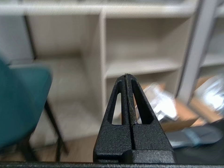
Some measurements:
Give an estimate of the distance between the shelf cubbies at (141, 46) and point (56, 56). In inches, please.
About 69.8 inches.
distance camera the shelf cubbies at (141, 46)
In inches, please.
About 51.0 inches.
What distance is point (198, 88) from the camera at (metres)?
About 1.154 metres.
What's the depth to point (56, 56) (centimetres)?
About 259.3 centimetres.
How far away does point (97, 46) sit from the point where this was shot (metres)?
About 0.966 metres.
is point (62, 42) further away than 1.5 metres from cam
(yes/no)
Yes.
